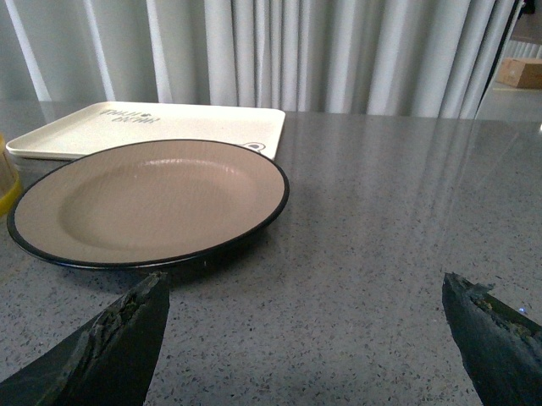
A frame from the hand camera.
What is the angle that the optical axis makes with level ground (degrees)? 30 deg
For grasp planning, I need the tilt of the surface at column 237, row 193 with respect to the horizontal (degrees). 33 deg
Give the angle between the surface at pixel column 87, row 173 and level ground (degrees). 25 deg
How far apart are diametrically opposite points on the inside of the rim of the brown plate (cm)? 20 cm
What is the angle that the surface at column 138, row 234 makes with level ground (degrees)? 4 deg
